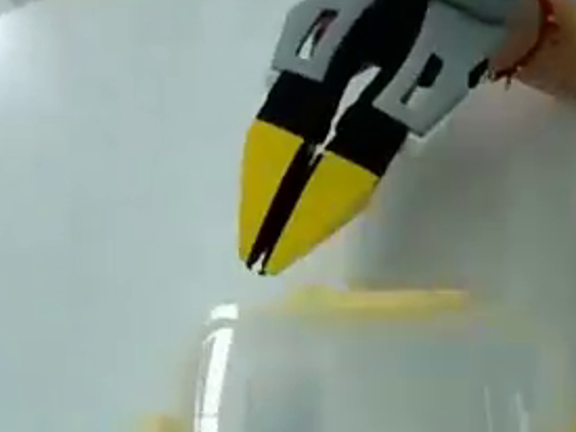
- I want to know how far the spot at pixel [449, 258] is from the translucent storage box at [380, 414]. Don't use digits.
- Four inches
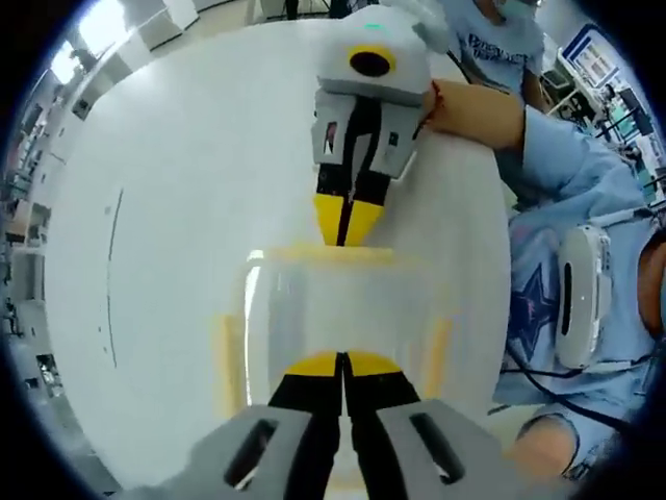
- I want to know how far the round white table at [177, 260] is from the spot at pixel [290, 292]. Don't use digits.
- Five inches
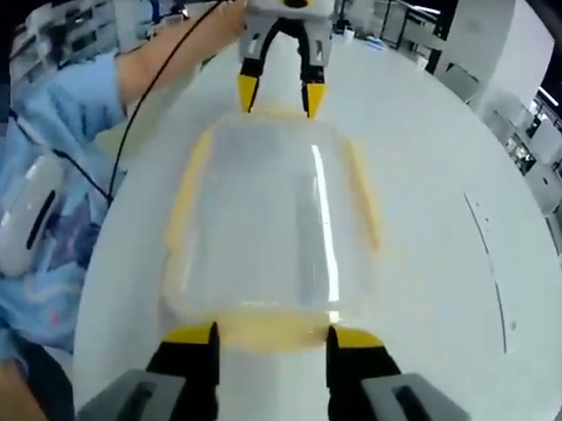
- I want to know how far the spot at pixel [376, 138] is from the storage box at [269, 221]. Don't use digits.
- Eleven inches
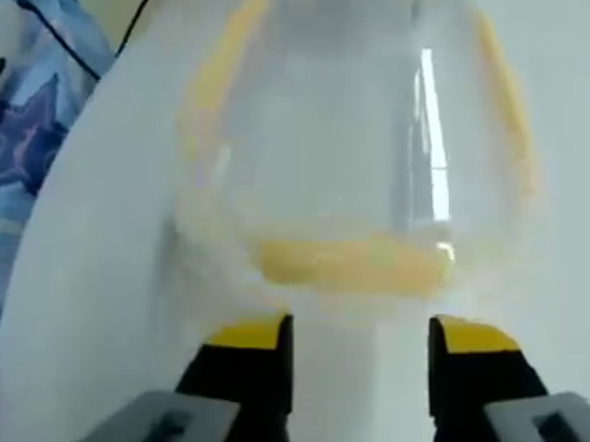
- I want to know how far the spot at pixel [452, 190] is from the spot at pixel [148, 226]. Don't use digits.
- Seven inches
